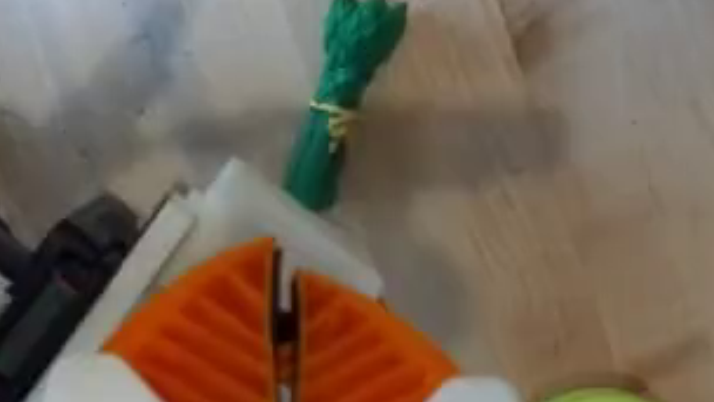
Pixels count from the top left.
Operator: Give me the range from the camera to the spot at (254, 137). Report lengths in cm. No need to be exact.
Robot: 40cm
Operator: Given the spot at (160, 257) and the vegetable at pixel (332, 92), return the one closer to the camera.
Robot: The spot at (160, 257)
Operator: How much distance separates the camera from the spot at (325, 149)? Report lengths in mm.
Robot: 383mm
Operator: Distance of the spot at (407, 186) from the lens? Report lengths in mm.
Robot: 411mm
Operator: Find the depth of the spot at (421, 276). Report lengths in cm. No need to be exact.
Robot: 41cm
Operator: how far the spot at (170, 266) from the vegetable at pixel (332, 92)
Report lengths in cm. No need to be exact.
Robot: 19cm
